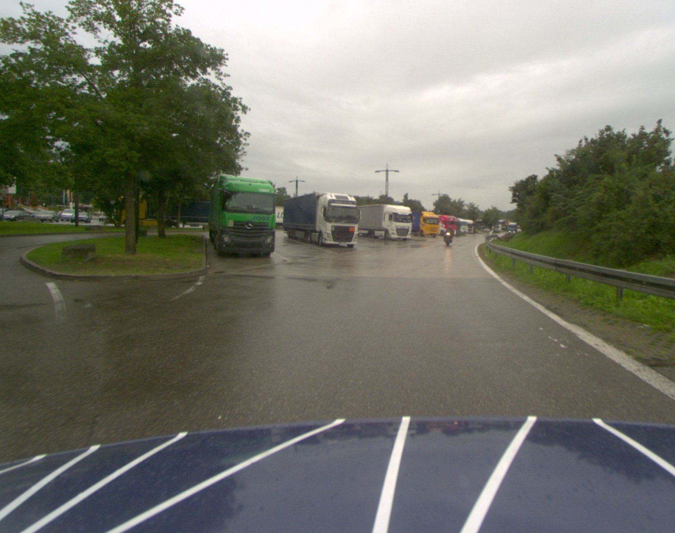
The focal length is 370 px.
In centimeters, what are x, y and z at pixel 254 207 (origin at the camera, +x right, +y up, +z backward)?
(-403, 311, -2011)

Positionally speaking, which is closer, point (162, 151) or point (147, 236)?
point (162, 151)

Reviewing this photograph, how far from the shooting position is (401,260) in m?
17.7

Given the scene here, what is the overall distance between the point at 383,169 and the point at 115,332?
49588 millimetres

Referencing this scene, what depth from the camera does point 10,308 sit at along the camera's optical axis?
896cm

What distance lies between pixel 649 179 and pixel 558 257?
603 cm

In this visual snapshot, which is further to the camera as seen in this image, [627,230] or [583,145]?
[583,145]

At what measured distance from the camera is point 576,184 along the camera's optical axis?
1518 cm

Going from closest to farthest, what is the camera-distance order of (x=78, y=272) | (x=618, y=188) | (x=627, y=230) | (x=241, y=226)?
(x=627, y=230) < (x=618, y=188) < (x=78, y=272) < (x=241, y=226)

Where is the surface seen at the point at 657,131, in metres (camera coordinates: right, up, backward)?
(12.20, 5.11, -11.83)

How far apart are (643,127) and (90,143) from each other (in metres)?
19.3

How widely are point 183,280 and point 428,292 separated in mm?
7375

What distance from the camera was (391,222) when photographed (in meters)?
40.8

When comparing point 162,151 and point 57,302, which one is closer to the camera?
point 57,302

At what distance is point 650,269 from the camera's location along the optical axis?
27.5 ft

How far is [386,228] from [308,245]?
15157 mm

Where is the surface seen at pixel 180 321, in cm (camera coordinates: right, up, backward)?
(-266, -94, -736)

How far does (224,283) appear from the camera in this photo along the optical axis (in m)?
11.9

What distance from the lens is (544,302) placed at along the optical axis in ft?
24.8

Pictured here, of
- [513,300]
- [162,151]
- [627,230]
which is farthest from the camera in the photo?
[162,151]

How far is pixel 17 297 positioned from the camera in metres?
10.1

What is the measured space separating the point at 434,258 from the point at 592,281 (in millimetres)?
11779

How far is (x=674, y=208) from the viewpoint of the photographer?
28.8ft
